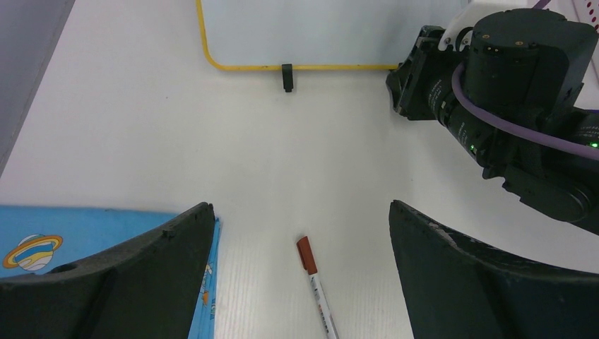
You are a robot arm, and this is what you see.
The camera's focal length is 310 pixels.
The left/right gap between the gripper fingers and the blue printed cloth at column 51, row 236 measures 10.6 in to the left.
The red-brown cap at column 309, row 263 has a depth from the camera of 13.4 in.
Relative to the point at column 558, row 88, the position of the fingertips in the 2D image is lower.
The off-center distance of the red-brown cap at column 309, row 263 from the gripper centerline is 0.3 in to the right.
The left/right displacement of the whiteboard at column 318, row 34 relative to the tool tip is 0.9 in to the right.
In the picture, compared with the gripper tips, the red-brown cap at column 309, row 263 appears lower.
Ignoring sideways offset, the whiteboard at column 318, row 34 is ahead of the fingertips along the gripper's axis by 11.3 in.
